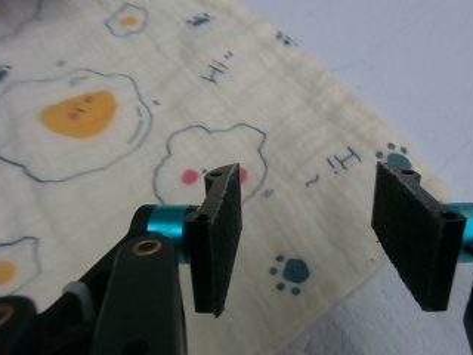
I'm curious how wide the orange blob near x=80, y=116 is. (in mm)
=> ~37mm
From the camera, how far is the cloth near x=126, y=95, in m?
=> ~0.177m
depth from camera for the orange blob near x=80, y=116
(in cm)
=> ~17.2cm
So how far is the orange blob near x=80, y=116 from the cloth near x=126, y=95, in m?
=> ~0.026m
